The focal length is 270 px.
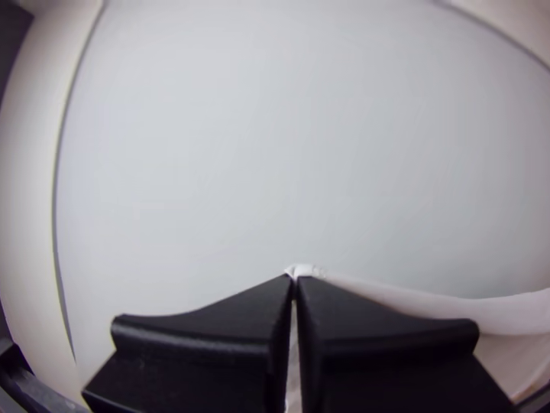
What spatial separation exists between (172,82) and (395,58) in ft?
1.828

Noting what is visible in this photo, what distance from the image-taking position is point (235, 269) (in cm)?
55.7

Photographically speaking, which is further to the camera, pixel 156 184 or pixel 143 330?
pixel 156 184

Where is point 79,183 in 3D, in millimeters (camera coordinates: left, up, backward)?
(544, 63, -581)

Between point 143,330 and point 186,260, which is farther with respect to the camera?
point 186,260

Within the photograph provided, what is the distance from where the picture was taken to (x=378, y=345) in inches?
1.47

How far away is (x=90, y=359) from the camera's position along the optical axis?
0.581m

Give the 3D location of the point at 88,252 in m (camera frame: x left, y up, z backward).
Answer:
(0.505, -0.119, -0.573)

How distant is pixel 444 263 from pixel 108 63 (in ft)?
3.540

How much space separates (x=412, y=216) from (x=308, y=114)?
1.070 ft

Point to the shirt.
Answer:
(525, 313)

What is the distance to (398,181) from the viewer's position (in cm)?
54.0

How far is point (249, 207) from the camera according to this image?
0.555 metres

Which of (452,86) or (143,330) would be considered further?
(452,86)

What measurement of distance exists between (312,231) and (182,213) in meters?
0.284

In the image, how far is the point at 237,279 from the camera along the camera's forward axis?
1.827 ft

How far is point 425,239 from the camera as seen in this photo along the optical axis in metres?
0.541

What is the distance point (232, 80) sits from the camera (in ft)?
1.831
